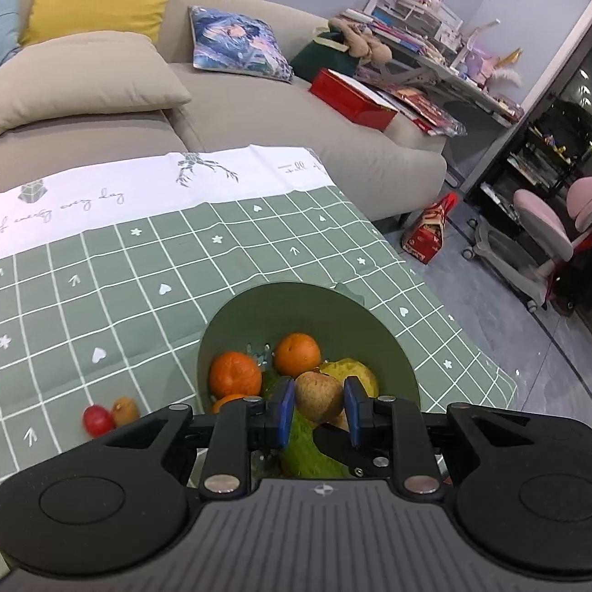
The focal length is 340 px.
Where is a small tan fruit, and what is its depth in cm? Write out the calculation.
Position in the image: (320, 399)
Edges: (319, 372), (319, 422)
Size in pixels = 422 - 372 = 50 px
Actual size ≈ 2.3 cm
Distance = focal length × actual size / size in pixels = 340 × 2.3 / 50 = 15.6 cm
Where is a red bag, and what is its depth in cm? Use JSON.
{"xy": [421, 239], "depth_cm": 130.2}
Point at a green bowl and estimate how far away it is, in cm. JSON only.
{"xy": [264, 313], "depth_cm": 31.2}
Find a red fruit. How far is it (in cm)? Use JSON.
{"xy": [97, 420], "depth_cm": 21.6}
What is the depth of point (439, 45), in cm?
145.3
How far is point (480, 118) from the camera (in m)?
1.922
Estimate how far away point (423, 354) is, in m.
0.436
